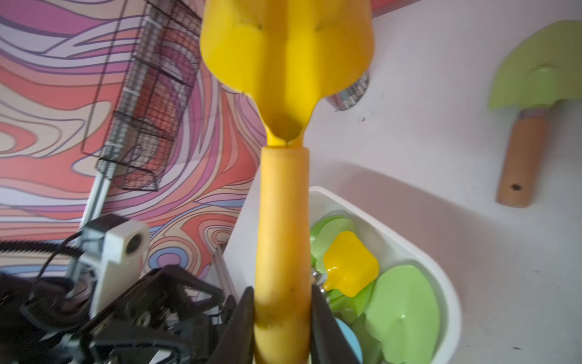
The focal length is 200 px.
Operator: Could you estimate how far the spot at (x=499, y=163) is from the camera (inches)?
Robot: 8.6 inches
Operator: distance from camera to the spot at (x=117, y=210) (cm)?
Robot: 57.5 centimetres
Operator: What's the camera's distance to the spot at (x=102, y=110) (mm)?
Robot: 486 millimetres
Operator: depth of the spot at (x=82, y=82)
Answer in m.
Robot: 0.456 metres
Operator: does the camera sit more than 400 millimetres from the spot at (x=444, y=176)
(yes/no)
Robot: No
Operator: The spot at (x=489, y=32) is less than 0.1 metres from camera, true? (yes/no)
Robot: No
